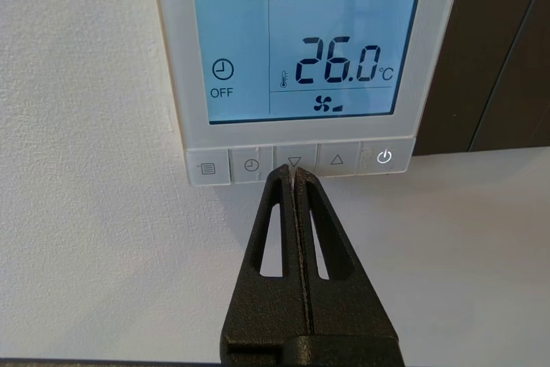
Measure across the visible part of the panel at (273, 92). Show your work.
Real size ≈ 8.2 cm
Endpoints: (173, 92), (428, 92)
Apparent size = 428 − 173 = 255 px
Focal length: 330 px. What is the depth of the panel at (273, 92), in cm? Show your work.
Distance from the camera = focal length × real size ÷ apparent size = 330 × 8.2 ÷ 255 = 10.6 cm
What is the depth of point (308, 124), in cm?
11.2
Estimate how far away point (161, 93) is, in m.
0.118
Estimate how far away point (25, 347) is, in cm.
18.5
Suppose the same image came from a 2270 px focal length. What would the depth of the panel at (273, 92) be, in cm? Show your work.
Distance from the camera = focal length × real size ÷ apparent size = 2270 × 8.2 ÷ 255 = 73.0 cm
